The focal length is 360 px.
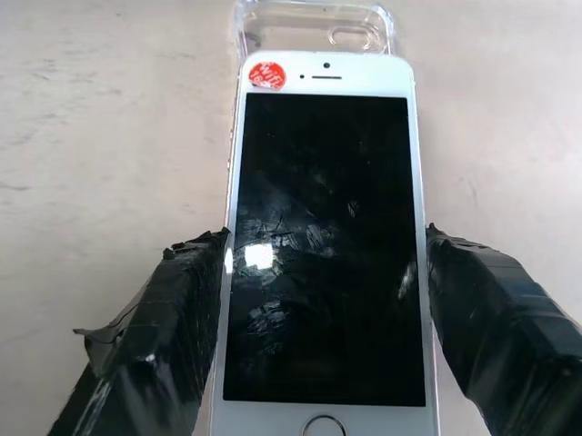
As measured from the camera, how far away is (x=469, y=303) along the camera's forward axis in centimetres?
7.4

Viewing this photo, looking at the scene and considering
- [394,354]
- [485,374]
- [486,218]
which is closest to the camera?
[485,374]

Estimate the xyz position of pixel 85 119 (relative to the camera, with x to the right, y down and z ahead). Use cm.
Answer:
(-6.3, -3.1, 11.2)

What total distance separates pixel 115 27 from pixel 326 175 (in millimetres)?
88

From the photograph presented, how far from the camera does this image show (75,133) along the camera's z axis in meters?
0.111

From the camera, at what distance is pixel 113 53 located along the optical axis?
0.388 ft

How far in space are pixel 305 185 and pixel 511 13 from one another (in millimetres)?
116

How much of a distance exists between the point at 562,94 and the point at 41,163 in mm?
185

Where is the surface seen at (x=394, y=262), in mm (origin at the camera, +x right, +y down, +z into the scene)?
(29, 12, 97)

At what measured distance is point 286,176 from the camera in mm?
106

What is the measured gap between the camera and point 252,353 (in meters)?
0.091

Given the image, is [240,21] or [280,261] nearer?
[280,261]

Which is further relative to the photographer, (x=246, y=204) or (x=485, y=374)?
(x=246, y=204)

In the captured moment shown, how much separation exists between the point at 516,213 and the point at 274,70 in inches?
3.72

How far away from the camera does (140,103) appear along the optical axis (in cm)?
11.6

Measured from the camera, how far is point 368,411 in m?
0.086

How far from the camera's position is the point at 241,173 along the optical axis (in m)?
0.106
